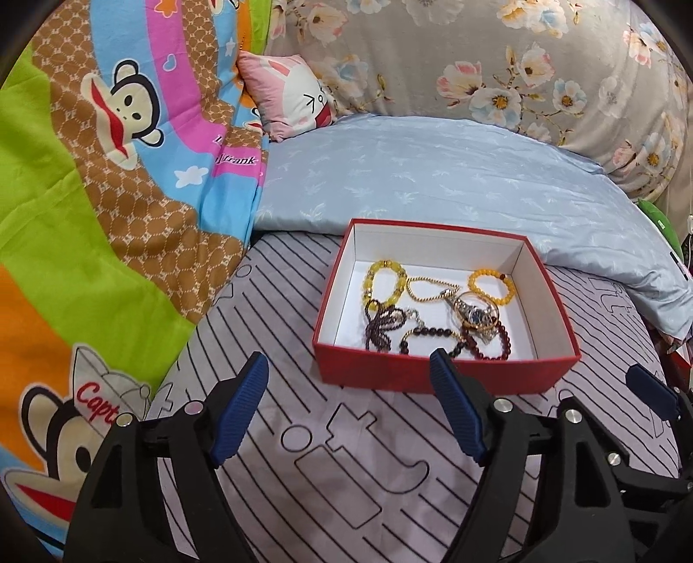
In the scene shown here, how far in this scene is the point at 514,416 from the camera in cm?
6.1

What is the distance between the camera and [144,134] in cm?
29.0

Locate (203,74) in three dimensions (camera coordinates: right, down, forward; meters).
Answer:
(-0.336, -0.487, 0.414)

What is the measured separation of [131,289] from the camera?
0.751 ft

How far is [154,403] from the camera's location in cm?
20.3

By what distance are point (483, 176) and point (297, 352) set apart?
1.732 ft

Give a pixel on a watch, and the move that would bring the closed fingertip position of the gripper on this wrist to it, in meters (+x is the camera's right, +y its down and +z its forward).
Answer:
(474, 314), offset (0.137, 0.001, 0.132)

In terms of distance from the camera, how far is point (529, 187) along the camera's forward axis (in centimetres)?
47.9

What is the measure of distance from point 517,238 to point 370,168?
1.088 feet

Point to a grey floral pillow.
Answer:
(498, 56)

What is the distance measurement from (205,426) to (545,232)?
1.531 feet

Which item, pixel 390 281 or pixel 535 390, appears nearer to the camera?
pixel 535 390

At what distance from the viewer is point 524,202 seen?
1.371 ft

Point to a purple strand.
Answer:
[381, 325]

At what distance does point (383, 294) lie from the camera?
30.7cm

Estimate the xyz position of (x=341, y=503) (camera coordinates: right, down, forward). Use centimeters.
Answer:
(-0.4, 16.8, 15.0)

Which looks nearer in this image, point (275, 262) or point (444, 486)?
point (444, 486)

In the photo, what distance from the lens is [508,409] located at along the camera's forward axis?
0.065m

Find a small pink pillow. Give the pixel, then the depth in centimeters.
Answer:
(290, 98), 68.8 centimeters

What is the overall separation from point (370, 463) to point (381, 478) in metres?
0.016

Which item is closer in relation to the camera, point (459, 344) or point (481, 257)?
point (459, 344)

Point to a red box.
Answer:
(383, 372)

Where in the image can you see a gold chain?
(433, 289)
